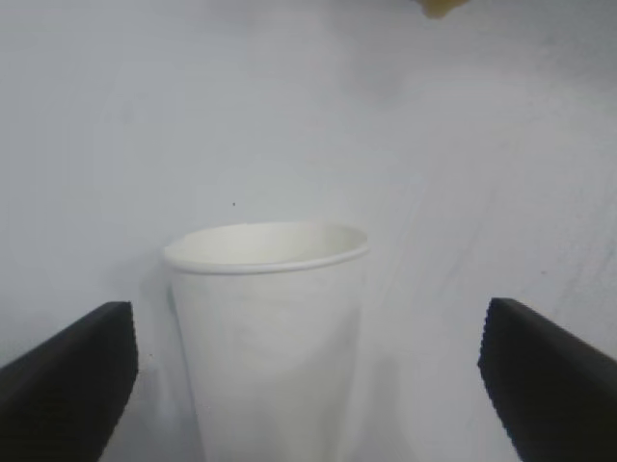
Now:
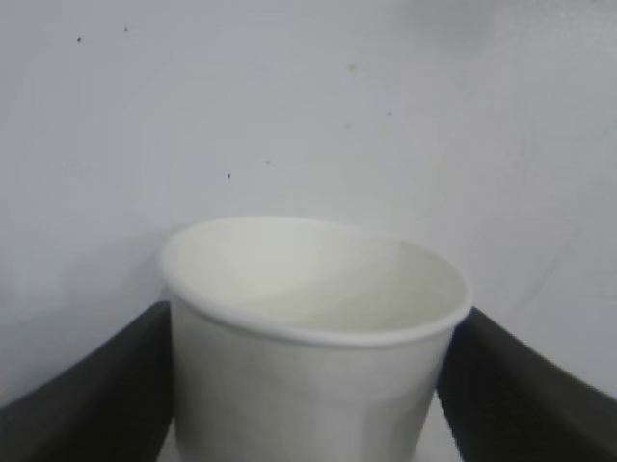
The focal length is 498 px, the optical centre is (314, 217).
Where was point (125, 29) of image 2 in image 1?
[150, 115]
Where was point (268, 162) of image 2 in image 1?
[253, 197]
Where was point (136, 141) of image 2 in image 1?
[162, 190]
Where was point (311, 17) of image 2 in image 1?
[273, 97]
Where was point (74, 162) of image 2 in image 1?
[121, 208]
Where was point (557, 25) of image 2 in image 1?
[438, 88]
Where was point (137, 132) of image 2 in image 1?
[162, 184]
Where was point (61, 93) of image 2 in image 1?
[109, 162]
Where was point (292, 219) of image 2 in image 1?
[272, 235]
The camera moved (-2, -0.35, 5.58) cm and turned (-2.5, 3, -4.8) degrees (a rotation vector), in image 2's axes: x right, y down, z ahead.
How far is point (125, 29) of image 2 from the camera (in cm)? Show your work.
Match in image 1: (150, 115)
Lens distortion: small
With the camera's turn undone = (150, 115) rotated by (2.5, -3, 4.8) degrees = (129, 75)
Shift in y = 75 − 29 = 46 px
Pixels from centre = 75 − 217 = -142 px
Depth = (focal length × move down − pixels from centre × move ahead) ÷ shift = (498 × (-0.35) − (-142) × 5.58) ÷ 46 = (-174.3 − (-792.36)) ÷ 46 = 618.06 ÷ 46 = 13.4 cm
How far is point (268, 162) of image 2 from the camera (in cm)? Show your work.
Match in image 1: (253, 197)
Lens distortion: small
With the camera's turn undone = (253, 197) rotated by (2.5, -3, 4.8) degrees = (229, 169)
Shift in x = 229 − 268 = -39 px
Pixels from centre = 229 − 314 = -85 px
Depth = (focal length × move right − pixels from centre × move ahead) ÷ shift = (498 × (-2) − (-85) × 5.58) ÷ (-39) = (-996 − (-474.3)) ÷ (-39) = -521.7 ÷ (-39) = 13.4 cm
